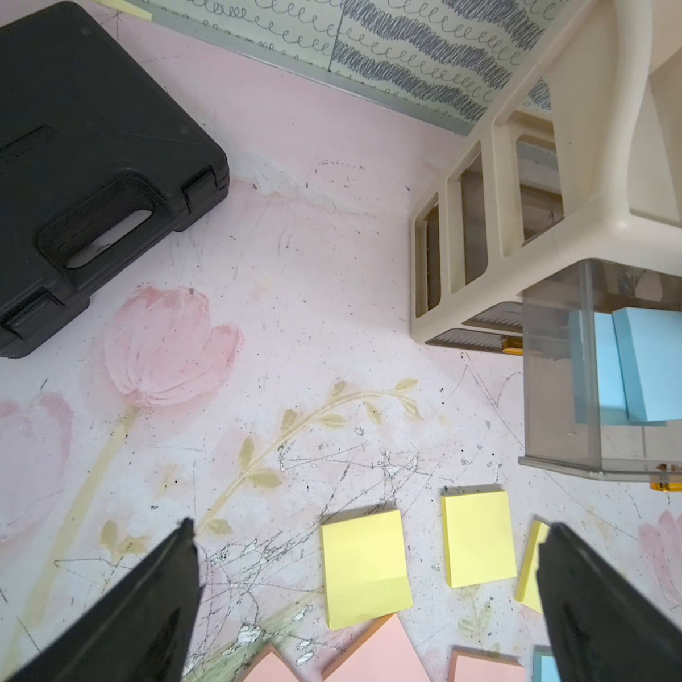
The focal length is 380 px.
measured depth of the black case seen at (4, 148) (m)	0.282
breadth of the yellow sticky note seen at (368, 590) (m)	0.075
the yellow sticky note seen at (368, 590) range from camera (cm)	34.1
